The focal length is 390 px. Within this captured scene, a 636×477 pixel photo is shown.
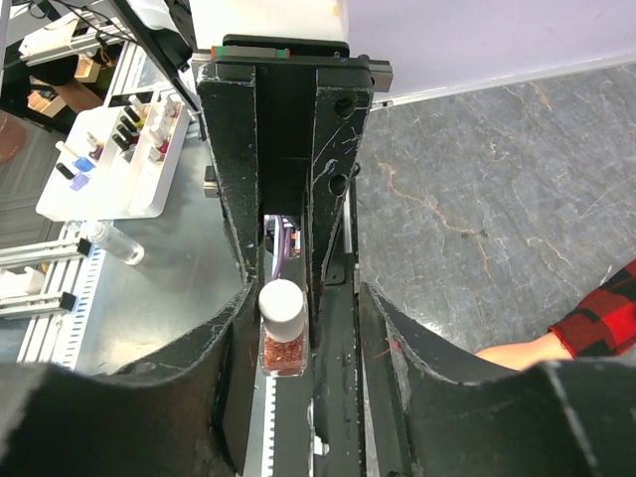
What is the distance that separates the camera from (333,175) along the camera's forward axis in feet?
0.53

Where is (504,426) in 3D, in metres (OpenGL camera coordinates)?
(0.021, -0.021, -0.044)

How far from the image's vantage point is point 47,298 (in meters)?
0.68

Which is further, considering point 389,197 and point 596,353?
point 389,197

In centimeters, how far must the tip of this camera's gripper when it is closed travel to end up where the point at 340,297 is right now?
43.2

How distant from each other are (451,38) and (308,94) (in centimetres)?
63.7

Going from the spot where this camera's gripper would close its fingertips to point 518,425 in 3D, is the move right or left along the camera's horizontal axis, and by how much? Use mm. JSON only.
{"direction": "right", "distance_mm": 23}

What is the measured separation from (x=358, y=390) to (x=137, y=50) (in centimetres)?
99.7

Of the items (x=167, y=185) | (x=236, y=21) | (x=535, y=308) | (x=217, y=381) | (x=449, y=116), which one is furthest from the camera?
(x=167, y=185)

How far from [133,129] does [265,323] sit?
78.6cm

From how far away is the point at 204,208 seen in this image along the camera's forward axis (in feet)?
2.34

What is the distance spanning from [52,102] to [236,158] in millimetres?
2448

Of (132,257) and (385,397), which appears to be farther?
(132,257)

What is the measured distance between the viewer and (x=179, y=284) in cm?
65.3

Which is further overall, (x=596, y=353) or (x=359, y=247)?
(x=359, y=247)

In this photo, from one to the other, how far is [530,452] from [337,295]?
1.776ft

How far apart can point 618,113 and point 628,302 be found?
0.34 m

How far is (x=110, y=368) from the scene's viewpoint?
2.015 ft

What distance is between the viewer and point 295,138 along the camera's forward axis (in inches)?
6.84

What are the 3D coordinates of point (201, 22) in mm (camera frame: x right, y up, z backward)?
(-43, 81, -143)

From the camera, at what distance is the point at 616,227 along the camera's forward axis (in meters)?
0.52

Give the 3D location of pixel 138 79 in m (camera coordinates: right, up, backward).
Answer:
(-0.433, 0.388, -0.940)

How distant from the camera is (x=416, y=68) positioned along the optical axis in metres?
0.72

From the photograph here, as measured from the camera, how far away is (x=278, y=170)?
0.626 ft

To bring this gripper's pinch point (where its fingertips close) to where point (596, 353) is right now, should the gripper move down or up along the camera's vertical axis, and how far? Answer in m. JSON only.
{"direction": "down", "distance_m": 0.106}

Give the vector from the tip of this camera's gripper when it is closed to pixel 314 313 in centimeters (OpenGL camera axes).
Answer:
(0.1, -1.4, -3.1)

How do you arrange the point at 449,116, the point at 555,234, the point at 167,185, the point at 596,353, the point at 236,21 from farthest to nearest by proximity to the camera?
the point at 167,185
the point at 449,116
the point at 555,234
the point at 596,353
the point at 236,21
